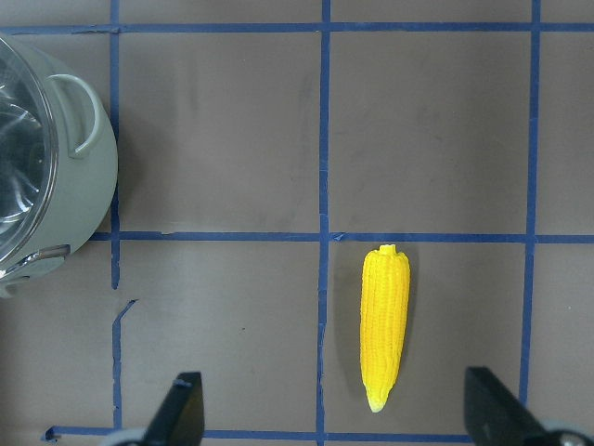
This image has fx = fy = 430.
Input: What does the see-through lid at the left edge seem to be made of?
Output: It seems to be made of clear glass.
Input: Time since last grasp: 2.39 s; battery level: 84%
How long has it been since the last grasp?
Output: It has been 2.39 s since the last grasp.
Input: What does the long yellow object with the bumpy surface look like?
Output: An ear of corn
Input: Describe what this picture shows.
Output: A yellow corn cob and part of a pale pot with a clear lid sit on a gray surface marked with a grid of blue lines, with dark gripper fingers at the bottom edge.
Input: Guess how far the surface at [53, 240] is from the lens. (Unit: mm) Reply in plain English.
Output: 403 mm.
